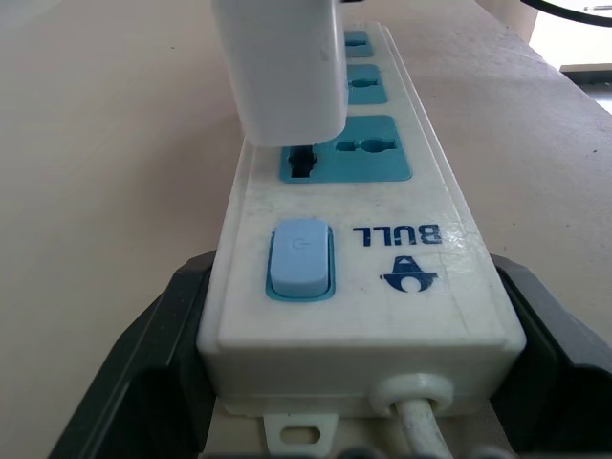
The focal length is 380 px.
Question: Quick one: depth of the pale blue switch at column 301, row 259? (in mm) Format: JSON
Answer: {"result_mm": 72}

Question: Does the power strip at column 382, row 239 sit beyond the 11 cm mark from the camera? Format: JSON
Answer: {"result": false}

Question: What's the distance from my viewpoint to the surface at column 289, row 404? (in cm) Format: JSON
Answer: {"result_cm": 7.8}

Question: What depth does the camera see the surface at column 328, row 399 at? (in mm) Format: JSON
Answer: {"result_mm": 75}

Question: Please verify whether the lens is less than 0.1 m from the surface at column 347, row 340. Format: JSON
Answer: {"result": true}

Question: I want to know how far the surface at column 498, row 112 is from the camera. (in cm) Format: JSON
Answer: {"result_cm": 18.3}

